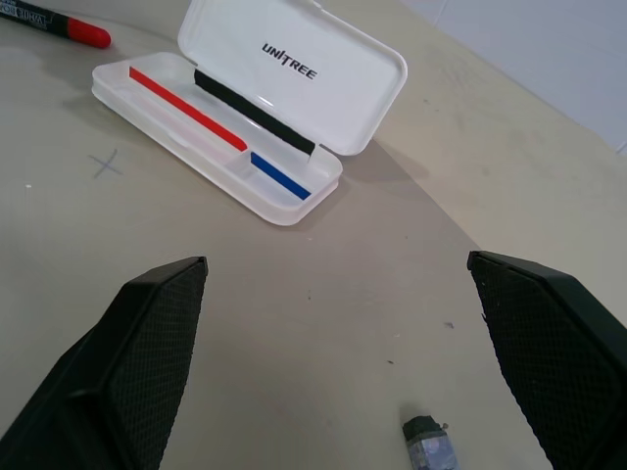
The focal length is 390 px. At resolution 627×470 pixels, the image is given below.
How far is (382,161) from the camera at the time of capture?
0.36m

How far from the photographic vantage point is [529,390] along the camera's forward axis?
76 millimetres

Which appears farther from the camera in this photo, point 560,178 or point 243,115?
point 560,178

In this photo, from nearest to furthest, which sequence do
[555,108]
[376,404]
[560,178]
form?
[376,404], [560,178], [555,108]

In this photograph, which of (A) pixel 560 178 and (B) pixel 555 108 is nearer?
(A) pixel 560 178

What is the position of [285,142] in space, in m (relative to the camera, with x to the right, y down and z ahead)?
(-0.019, -0.078, 0.326)

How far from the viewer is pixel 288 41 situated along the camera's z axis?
302 mm

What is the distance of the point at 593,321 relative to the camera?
0.06m

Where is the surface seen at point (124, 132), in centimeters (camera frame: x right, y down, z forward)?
(-13.4, -7.5, 28.3)

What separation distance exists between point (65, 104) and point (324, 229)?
0.21 metres

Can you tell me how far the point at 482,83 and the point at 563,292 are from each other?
0.62 metres

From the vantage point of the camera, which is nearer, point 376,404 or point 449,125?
point 376,404

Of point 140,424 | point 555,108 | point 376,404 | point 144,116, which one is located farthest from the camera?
point 555,108

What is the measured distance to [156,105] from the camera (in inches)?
11.60

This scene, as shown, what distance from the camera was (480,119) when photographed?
0.49 metres

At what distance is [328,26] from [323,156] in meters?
0.10

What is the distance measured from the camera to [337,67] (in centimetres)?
29.6

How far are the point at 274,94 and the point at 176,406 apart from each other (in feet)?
0.91

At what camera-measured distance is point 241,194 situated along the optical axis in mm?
264

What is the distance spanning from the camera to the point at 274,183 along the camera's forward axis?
285mm

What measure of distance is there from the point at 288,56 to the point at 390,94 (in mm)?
86

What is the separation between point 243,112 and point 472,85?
40.6 cm

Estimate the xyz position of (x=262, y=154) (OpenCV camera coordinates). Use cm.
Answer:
(-3.6, -6.4, 30.4)
